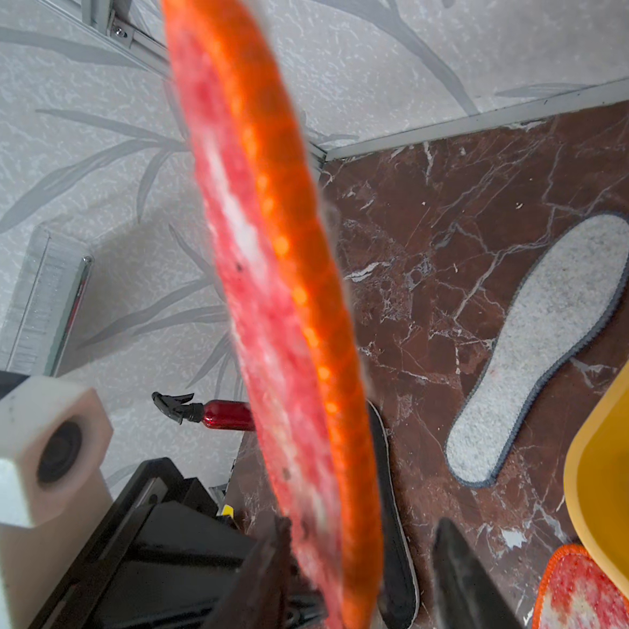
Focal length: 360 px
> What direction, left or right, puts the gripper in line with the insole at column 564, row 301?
Right.
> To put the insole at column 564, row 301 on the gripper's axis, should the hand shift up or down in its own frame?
Down.
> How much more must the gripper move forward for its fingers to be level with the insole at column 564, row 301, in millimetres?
About 227 mm.
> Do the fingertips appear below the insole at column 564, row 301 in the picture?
Yes.
